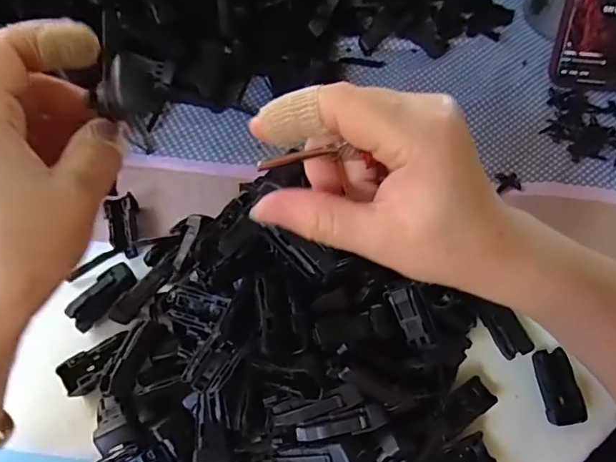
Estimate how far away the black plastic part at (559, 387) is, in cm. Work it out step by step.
Endpoints: (545, 349), (567, 426)
Actual size ≈ 4.9 cm
Apparent size = √((567 − 545)² + (426 − 349)²) = 80 px
Focal length ≈ 490 px
Distance = focal length × actual size / apparent size = 490 × 4.9 / 80 = 30.0 cm
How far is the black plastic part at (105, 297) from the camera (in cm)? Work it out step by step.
Endpoints: (74, 324), (131, 269)
Actual size ≈ 5.0 cm
Apparent size = √((131 − 74)² + (324 − 269)²) = 79 px
Distance = focal length × actual size / apparent size = 490 × 5.0 / 79 = 31.0 cm
